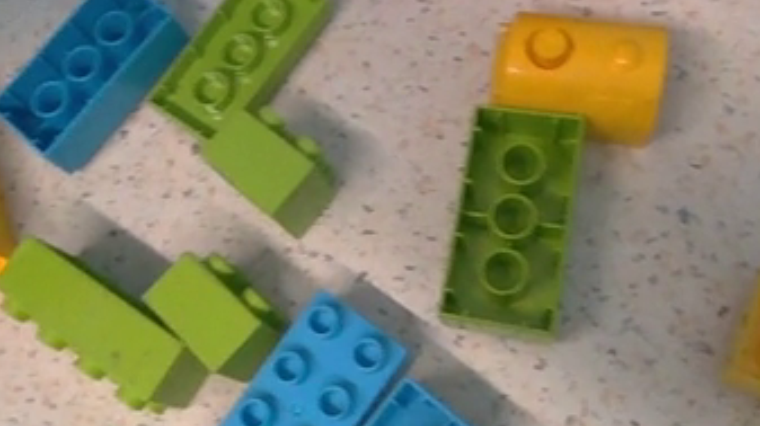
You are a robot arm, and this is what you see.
(1) For a robot that picked up the blue brick at 89,66, which way would it carry it to reach the lime brick at 244,43, left or right in the frame?
a: left
b: right
Solution: b
(2) Is the blue brick at 89,66 wider than 9 centimetres across?
a: No
b: Yes
Solution: a
